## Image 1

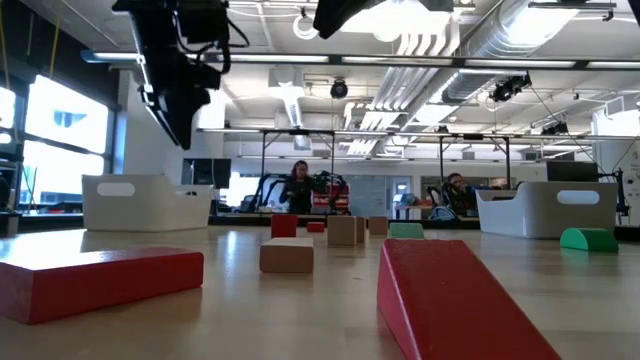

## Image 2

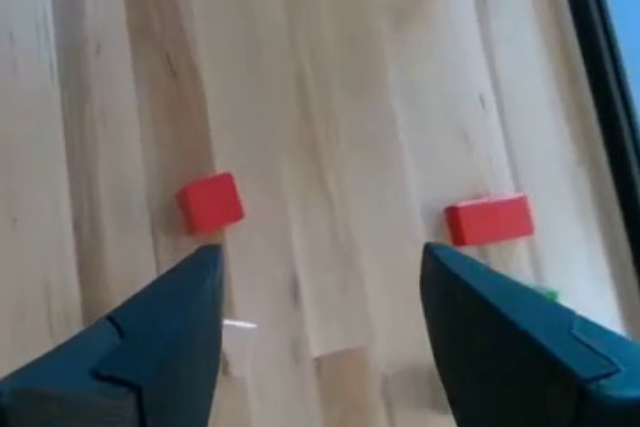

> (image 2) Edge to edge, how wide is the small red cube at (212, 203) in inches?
around 1.4 inches
